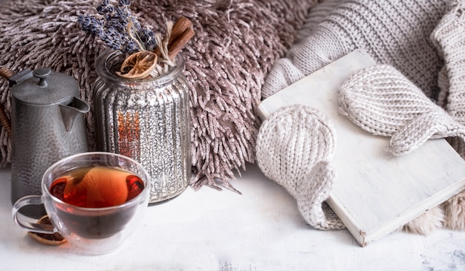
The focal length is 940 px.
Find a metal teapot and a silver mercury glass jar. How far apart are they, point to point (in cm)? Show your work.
Metal teapot: at (43, 127), depth ~ 91.5 cm
Silver mercury glass jar: at (145, 122), depth ~ 94.2 cm
Gap in the image plane ~ 9.8 cm
Depth gap = 94.2 - 91.5 = 2.7 cm
Distance = sqrt(gap in the image plane**2 + depth gap**2) = sqrt(9.8**2 + 2.7**2) = 10.2 cm
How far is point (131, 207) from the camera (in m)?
0.882
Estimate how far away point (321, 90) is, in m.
1.045
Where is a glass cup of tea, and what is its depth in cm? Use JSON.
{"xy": [90, 200], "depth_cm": 90.2}
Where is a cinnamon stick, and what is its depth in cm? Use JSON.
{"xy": [178, 37], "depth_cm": 93.6}
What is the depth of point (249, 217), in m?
0.981
